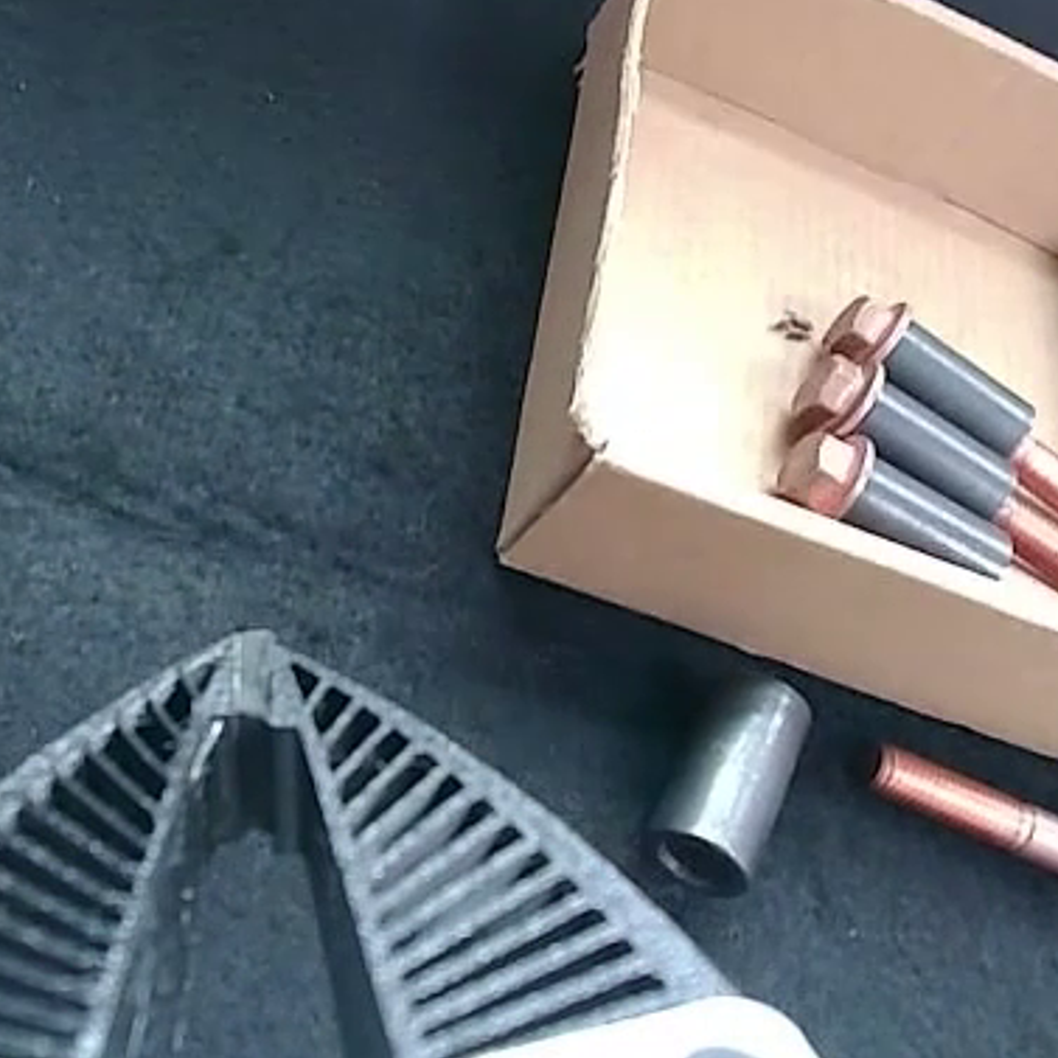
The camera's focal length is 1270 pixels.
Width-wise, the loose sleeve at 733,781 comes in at 1.7 centimetres.
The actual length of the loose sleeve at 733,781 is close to 3.7 centimetres.
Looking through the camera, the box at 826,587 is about 20.6 centimetres away.
